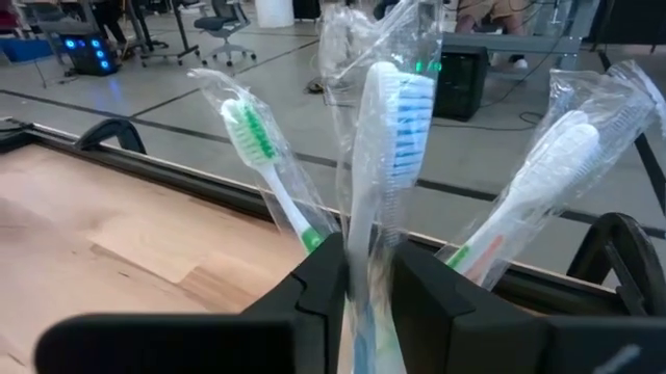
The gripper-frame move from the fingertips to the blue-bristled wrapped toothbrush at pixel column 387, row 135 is 3 millimetres right, 38 millimetres up and 10 millimetres back.
